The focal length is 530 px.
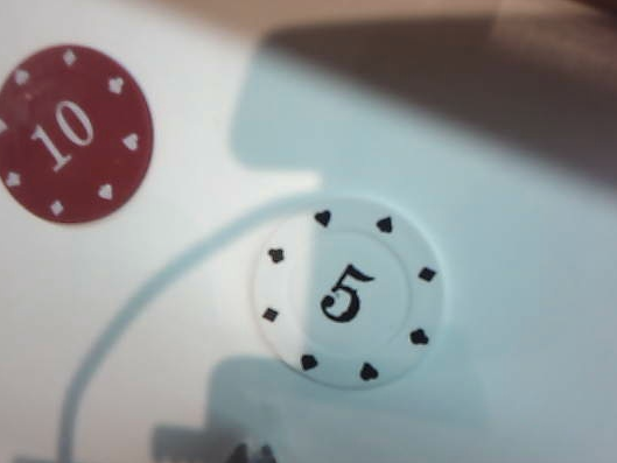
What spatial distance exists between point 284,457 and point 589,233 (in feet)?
0.248

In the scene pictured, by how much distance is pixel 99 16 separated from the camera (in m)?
0.114

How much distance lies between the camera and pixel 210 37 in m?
0.109

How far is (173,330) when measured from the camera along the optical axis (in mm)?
115

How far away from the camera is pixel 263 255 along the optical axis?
4.34 inches

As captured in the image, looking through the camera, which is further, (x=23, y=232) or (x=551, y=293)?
(x=23, y=232)

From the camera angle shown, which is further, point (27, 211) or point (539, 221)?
point (27, 211)

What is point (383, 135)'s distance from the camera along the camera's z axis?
104 millimetres

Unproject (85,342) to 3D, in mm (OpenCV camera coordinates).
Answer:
(-50, 25, 120)

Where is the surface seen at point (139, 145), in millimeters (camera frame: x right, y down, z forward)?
(-36, -18, 112)

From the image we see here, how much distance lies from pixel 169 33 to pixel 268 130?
0.096ft

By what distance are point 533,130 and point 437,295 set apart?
35 mm

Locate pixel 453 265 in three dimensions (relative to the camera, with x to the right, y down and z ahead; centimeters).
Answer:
(2.8, 0.7, 10.3)

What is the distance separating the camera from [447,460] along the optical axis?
0.347ft

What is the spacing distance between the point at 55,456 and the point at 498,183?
4.54 inches

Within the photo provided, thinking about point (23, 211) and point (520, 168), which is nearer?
point (520, 168)

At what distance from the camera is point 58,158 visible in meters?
0.116

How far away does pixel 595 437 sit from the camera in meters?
0.100

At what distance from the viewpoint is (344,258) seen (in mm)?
107

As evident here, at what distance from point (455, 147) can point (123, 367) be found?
85mm
